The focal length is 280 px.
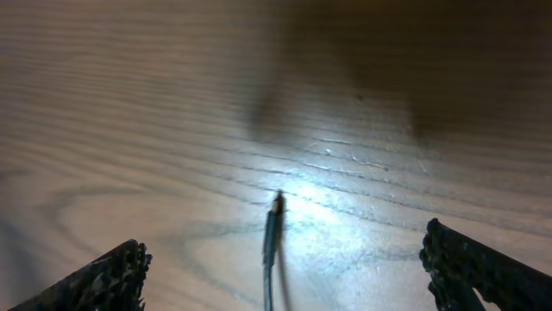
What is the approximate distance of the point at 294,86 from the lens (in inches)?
5.36

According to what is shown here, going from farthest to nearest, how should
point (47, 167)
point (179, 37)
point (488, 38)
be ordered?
1. point (47, 167)
2. point (179, 37)
3. point (488, 38)

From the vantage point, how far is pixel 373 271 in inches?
5.97

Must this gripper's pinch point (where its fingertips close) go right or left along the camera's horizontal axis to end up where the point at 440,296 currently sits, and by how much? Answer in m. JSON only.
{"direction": "right", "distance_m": 0.051}

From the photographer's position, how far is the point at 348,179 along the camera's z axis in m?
0.141

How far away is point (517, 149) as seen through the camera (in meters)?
0.117

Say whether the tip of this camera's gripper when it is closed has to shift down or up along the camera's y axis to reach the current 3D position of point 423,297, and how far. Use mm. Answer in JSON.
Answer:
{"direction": "down", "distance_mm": 42}

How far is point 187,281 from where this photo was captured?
0.192m

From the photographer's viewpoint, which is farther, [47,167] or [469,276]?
[47,167]

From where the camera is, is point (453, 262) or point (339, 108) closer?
point (453, 262)

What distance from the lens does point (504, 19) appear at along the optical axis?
10.7 cm

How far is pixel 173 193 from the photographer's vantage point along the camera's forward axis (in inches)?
6.86

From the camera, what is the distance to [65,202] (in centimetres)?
20.4

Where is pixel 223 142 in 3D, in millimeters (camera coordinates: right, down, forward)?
(-27, -6, 155)

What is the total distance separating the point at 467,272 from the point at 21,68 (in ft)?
0.837

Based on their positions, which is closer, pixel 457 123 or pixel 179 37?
pixel 457 123

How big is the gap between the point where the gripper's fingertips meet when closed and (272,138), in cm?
6.7

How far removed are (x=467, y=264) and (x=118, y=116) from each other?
182 mm

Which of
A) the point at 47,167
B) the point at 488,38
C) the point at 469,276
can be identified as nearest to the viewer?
the point at 469,276

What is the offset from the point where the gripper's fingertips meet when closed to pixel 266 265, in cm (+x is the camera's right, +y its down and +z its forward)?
(-0.4, 3.1, 7.0)

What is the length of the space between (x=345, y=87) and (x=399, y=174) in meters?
0.049

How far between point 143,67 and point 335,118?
0.109 meters

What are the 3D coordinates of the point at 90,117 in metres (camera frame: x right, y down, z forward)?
(-0.116, -0.023, 0.176)

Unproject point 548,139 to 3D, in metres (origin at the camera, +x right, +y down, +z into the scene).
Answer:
(0.112, -0.006, 0.113)

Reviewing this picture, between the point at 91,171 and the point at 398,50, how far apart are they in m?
0.198

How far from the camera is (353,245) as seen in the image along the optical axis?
0.495 feet

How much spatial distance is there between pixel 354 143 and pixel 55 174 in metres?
0.206
